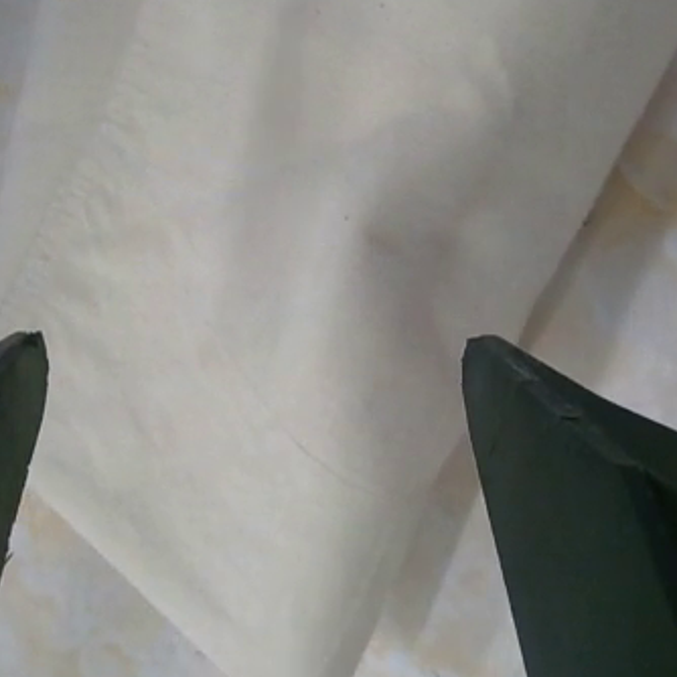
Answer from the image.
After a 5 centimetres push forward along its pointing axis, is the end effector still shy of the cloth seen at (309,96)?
Yes.
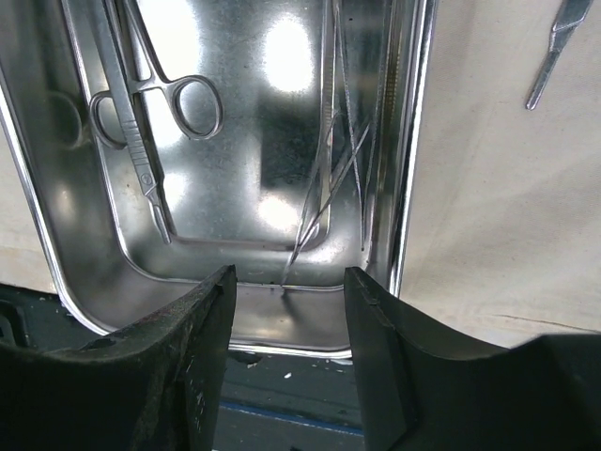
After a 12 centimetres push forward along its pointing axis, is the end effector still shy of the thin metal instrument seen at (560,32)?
No.
